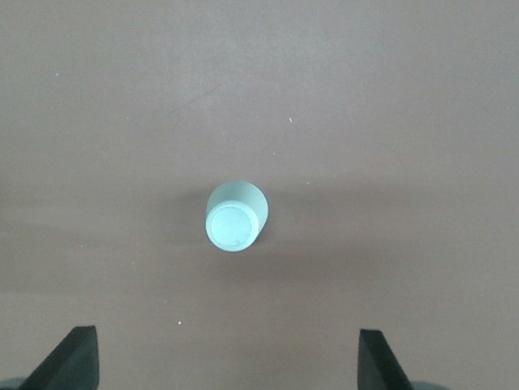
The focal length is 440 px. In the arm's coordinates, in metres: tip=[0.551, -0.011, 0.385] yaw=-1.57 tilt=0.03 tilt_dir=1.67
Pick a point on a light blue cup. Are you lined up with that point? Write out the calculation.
Light blue cup: at (238, 208)
Spot straight below the gripper: (258, 192)
Error right in the picture ≈ -0.019 m
Error up in the picture ≈ -0.007 m
Picture right, in the arm's axes = (cos(yaw), sin(yaw)) = (cos(-1.57), sin(-1.57)) = (0.001, -1.000)
Picture up, in the arm's axes = (-sin(yaw), cos(yaw)) = (1.000, 0.001)
Move = error right × picture right + error up × picture up = -0.019 × (0.001, -1.000) + (-0.007) × (1.000, 0.001) = (-0.007, 0.019) m
Goal = tip + move = (0.551, -0.011) + (-0.007, 0.019) = (0.544, 0.008) m
Distance to move = √((-0.007)² + 0.019²) = 0.02025 m
Lined up (within 0.02 m)? 0.02025 ≥ 0.02, so no
